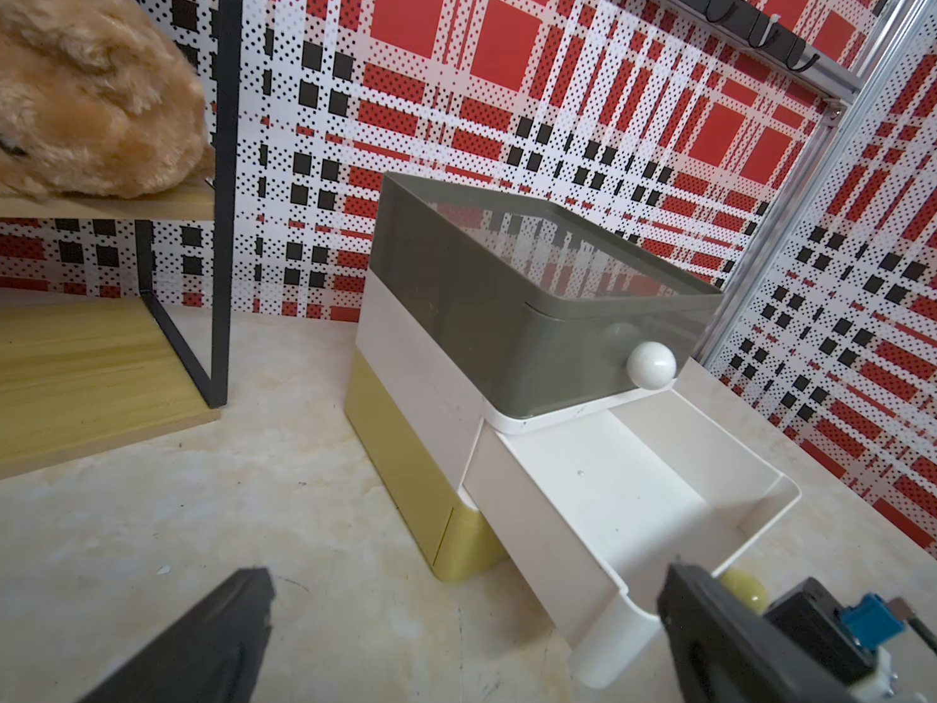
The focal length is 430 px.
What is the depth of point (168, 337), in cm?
41.2
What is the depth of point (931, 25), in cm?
58.6
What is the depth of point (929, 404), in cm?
57.1
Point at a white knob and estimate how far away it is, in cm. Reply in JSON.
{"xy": [650, 361], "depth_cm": 25.9}
